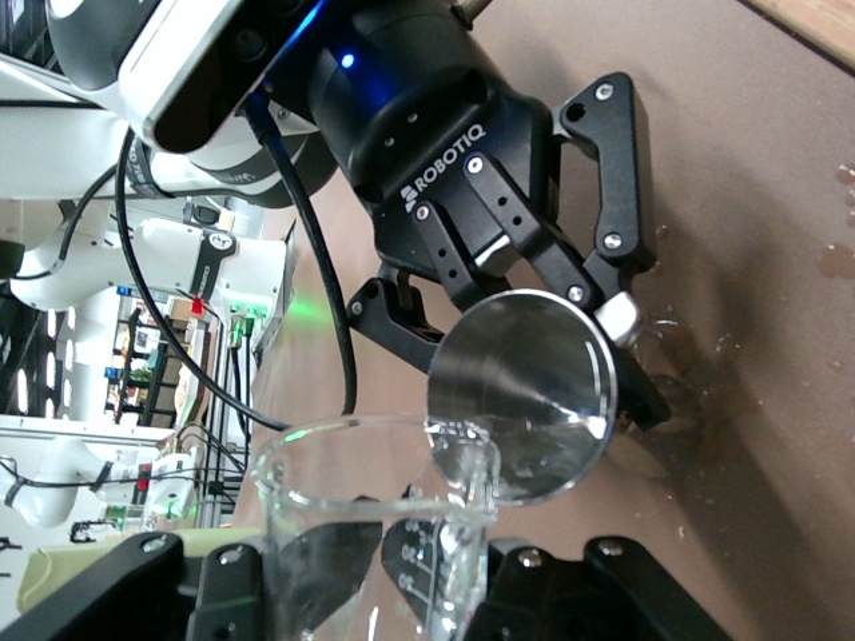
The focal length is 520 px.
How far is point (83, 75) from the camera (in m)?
0.195
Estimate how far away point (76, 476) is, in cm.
135.8
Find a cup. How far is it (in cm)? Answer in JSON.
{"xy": [420, 484], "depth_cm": 14.3}
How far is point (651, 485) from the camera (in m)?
0.222
